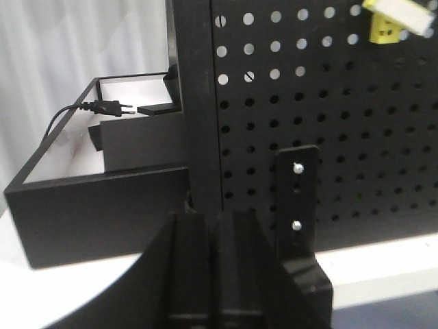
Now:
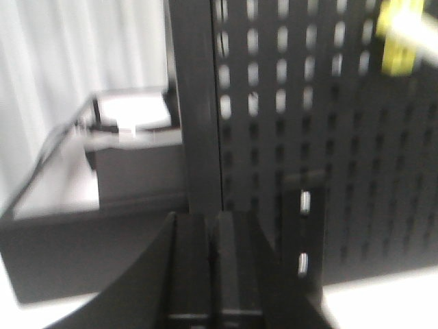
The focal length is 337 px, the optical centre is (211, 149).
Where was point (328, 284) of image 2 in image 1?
[320, 251]
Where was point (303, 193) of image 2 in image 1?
[296, 165]
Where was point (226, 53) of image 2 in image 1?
[223, 34]
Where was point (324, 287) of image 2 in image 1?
[316, 253]
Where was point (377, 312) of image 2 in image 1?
[365, 274]
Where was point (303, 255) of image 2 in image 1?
[296, 222]
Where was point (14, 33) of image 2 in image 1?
[15, 18]
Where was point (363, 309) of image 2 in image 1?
[352, 272]
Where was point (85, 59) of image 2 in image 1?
[86, 43]
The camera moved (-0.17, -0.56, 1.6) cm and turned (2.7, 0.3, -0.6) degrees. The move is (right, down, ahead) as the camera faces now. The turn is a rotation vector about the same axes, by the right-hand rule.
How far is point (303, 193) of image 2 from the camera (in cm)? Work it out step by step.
In image 1: (296, 165)
Lens distortion: small
Without the rotation = (296, 165) rotated by (-2.7, -0.3, 0.6) degrees = (294, 182)
Parallax in y = 182 - 193 = -11 px
Pixels from centre = 182 - 149 = 33 px
Depth = (focal length * move down - pixels from centre * move ahead) / parallax = (337 * (-0.56) - 33 * 1.6) / (-11) = (-188.72 - 52.8) / (-11) = -241.52 / (-11) = 22.0 cm
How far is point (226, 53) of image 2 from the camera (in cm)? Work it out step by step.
In image 1: (223, 34)
Lens distortion: small
Without the rotation = (223, 34) rotated by (-2.7, -0.3, 0.6) degrees = (222, 52)
Parallax in x = 222 - 226 = -4 px, too small to triangulate
Depth ~ 17.6 cm
